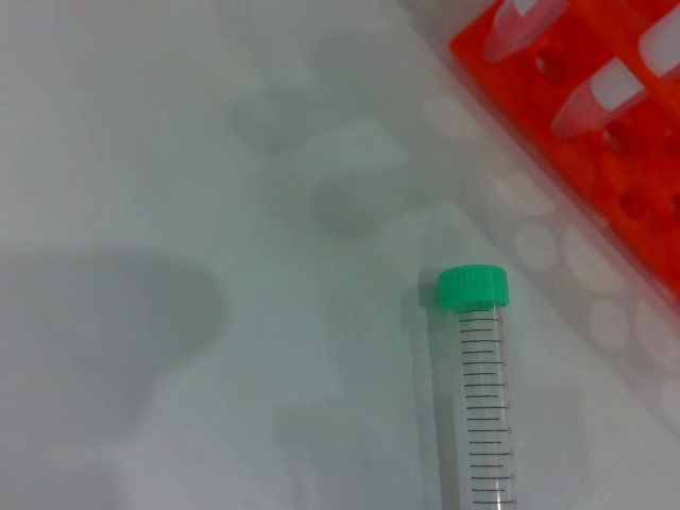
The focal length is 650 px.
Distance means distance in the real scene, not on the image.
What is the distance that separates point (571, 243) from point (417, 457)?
0.301ft

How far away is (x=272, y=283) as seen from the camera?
0.601ft

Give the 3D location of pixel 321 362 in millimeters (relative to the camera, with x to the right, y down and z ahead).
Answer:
(-3, 29, 182)

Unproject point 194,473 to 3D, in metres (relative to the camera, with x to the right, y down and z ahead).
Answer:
(-0.035, 0.054, 0.163)

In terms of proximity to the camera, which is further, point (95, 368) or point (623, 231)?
point (623, 231)

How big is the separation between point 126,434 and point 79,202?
61 millimetres

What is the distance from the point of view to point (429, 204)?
0.679 feet

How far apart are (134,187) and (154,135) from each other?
1.7 cm

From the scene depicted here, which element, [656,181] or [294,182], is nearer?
[294,182]

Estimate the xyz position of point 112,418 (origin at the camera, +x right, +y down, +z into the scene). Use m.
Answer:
(-0.054, 0.039, 0.161)

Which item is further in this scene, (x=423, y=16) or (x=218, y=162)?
(x=423, y=16)

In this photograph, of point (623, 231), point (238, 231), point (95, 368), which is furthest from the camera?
point (623, 231)

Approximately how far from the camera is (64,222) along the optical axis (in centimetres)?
16.9

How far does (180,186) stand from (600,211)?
14.0 centimetres

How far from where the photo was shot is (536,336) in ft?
0.680

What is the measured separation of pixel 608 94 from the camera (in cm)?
19.3

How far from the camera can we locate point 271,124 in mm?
196

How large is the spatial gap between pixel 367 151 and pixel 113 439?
0.363 feet

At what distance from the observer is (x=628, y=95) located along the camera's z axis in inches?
7.44

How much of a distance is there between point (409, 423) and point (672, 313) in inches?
4.28

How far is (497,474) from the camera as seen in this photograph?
184mm

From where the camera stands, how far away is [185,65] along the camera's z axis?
19.2 centimetres

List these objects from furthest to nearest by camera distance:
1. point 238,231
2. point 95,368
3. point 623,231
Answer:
point 623,231, point 238,231, point 95,368
